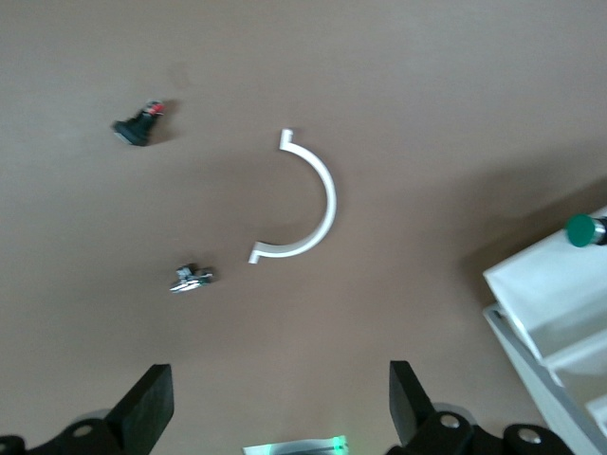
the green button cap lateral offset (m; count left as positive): -0.327
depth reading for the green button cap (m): 0.418
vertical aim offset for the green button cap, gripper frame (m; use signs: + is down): -0.039
